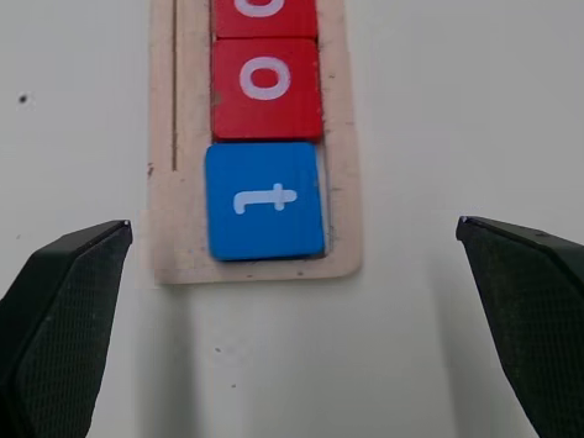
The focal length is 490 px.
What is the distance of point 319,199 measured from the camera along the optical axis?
14.2cm

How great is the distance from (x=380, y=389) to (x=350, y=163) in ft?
0.216

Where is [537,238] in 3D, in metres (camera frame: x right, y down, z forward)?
(0.042, 0.003, 0.086)

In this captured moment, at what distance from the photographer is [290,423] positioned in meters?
0.139

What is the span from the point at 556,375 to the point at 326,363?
0.073 meters

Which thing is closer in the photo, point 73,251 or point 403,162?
point 73,251

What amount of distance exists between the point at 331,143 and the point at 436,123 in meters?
0.035

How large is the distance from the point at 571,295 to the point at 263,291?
8.5cm

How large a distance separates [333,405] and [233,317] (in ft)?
0.122

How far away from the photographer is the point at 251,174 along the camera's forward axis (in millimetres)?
140

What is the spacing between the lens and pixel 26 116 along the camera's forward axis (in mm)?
142

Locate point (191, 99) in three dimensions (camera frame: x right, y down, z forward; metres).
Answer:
(-0.031, -0.037, 0.146)

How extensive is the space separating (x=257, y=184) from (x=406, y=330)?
0.060 metres

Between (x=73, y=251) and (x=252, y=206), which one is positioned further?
(x=252, y=206)

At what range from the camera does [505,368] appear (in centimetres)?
9.3

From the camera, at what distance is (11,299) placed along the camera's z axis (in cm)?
6.5

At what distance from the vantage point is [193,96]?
14.6 cm

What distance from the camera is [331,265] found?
0.144m

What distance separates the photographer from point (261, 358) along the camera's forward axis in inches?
5.54

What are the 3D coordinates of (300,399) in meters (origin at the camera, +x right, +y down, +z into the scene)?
(0.002, 0.051, 0.140)

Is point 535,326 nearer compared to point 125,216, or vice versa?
point 535,326
